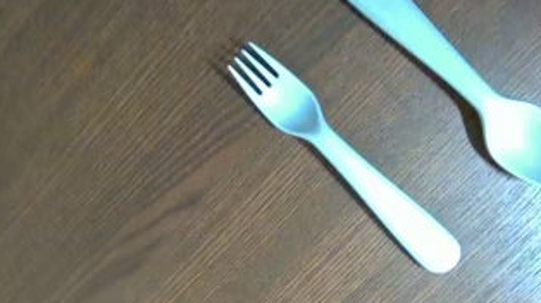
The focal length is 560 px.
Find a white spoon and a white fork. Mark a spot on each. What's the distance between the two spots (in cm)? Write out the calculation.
White spoon: pixel (529, 147), depth ≈ 28.3 cm
White fork: pixel (283, 98), depth ≈ 29.2 cm
Gap across the image ≈ 12.7 cm
Depth gap = 29.2 - 28.3 = 0.9 cm
Distance = √(gap across the image² + depth gap²) = √(12.7² + 0.9²) = 12.7 cm
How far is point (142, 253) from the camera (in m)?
0.317
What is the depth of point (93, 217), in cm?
31.6
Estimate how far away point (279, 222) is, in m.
0.307
